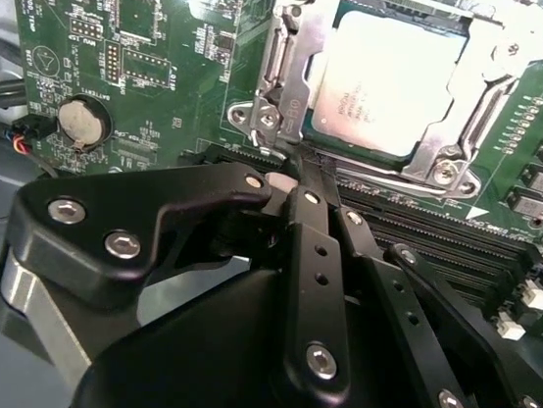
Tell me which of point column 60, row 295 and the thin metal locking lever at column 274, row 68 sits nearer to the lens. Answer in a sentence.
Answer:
In the comparison between point column 60, row 295 and the thin metal locking lever at column 274, row 68, the closer to the camera is point column 60, row 295.
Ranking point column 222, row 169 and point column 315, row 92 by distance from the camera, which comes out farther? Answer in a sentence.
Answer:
For point column 222, row 169 versus point column 315, row 92, the deeper object is point column 315, row 92.
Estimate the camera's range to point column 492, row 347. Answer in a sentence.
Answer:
The z-distance from the camera to point column 492, row 347 is 3.5 inches.
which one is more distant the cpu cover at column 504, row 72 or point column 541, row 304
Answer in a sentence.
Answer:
Looking at the cpu cover at column 504, row 72 and point column 541, row 304, the one further back is point column 541, row 304.
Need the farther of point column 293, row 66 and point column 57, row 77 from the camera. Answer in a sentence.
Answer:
Out of point column 293, row 66 and point column 57, row 77, the one further from the camera is point column 57, row 77.
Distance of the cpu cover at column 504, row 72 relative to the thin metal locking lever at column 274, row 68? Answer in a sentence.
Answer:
A string stretched from the thin metal locking lever at column 274, row 68 to the cpu cover at column 504, row 72 would measure 3.0 inches.
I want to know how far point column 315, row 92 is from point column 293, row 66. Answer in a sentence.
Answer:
Taking depth into account, point column 315, row 92 and point column 293, row 66 are 0.5 inches apart.
